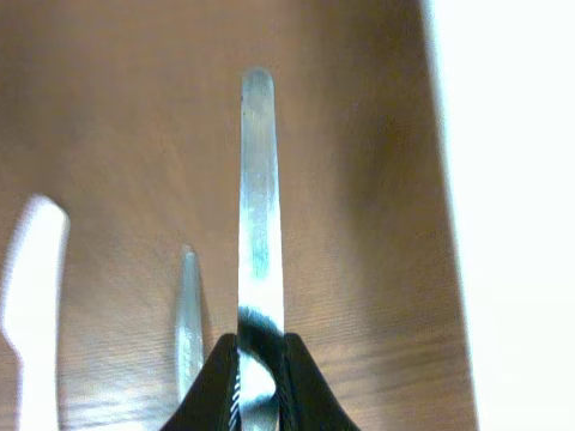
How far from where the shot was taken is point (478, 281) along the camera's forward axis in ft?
0.630

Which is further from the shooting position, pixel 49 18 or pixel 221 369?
pixel 49 18

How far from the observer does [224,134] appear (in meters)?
0.177

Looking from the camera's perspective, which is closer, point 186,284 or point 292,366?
point 292,366

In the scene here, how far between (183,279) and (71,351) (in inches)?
2.84

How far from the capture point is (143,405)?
20.0 cm

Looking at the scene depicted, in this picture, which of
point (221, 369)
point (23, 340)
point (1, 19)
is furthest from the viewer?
point (23, 340)

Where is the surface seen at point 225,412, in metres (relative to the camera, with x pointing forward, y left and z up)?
(0.061, 0.010, -0.031)

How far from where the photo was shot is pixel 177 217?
0.599 feet

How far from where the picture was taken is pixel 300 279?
0.623 ft

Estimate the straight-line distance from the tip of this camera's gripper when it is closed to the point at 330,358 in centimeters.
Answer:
11.4

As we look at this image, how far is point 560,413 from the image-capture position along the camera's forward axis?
20.7 cm

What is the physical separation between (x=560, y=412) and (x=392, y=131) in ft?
0.558

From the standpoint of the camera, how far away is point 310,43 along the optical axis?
0.171m

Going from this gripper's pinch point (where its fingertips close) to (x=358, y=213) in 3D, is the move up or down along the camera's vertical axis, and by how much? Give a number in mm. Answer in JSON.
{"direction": "up", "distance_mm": 35}

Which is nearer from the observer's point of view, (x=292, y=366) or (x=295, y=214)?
(x=292, y=366)

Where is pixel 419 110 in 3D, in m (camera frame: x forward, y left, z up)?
(0.178, -0.059, 0.047)

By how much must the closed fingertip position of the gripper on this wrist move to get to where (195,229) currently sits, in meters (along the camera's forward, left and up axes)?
(0.089, 0.037, 0.027)

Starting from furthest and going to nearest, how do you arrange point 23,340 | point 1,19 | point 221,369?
1. point 23,340
2. point 1,19
3. point 221,369

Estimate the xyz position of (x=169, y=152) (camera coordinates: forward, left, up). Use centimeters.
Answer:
(17.7, 5.5, 2.9)

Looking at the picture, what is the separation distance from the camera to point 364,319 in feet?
0.640

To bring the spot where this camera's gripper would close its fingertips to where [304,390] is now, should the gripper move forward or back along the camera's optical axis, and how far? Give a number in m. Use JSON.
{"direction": "back", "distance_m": 0.030}

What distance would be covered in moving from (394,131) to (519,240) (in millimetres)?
79

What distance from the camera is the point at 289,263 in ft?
0.619

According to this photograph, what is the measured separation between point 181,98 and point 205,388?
0.140m

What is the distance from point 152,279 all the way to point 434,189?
0.463 feet

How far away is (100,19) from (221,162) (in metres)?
0.082
